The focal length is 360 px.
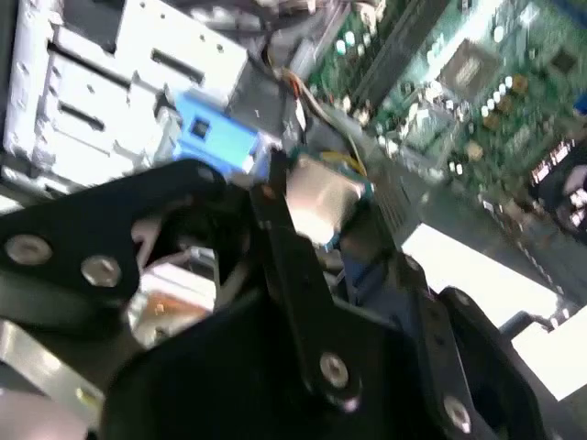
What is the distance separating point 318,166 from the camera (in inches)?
5.68

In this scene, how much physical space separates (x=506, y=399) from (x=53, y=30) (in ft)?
0.78

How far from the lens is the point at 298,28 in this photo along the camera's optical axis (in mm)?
318

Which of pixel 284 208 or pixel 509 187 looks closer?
pixel 284 208

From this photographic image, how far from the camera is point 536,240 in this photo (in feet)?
1.06

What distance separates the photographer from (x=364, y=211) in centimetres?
15.2

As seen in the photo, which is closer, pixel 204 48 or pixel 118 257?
pixel 118 257

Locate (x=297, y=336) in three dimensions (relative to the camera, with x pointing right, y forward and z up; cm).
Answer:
(0.1, 6.7, -2.2)

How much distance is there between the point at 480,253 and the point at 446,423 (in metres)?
0.21

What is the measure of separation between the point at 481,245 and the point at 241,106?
19.7 cm

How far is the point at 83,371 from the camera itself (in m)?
0.06

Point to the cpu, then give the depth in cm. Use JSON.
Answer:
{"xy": [316, 195], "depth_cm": 15.1}

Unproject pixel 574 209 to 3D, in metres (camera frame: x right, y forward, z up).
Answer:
(0.226, 0.288, 0.006)

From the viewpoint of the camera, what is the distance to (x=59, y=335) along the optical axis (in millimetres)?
63

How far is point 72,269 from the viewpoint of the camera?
0.209 feet

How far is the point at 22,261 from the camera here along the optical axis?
0.06 meters

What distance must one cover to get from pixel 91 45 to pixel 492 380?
22.0 cm
